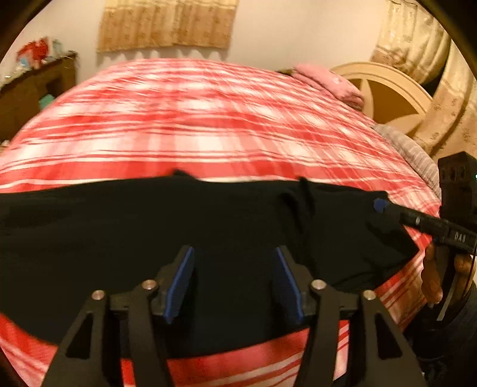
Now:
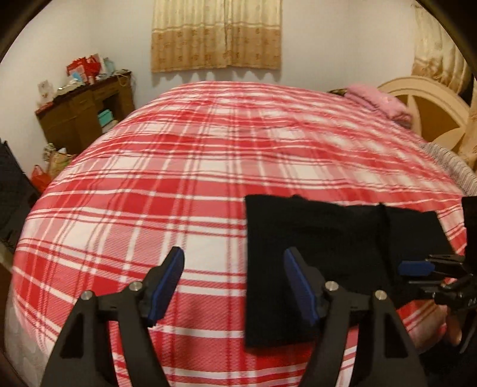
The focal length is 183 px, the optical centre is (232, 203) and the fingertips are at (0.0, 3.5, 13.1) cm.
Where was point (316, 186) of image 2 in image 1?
[215, 159]
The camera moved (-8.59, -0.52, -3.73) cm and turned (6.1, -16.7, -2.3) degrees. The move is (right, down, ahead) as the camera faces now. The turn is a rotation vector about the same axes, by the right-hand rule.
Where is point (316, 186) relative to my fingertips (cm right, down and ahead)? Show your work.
In image 1: (215, 159)
Lens distortion: too large to triangulate
Depth ≈ 27.5 cm
Right of the camera ≈ 13.6 cm
Down from the camera ≈ -2.7 cm
Offset = (right, down, depth) - fingertips = (13.6, -2.7, 27.5) - (0.0, 3.5, 13.1) = (13.6, -6.2, 14.4) cm
Is that point where the fingertips would close? no
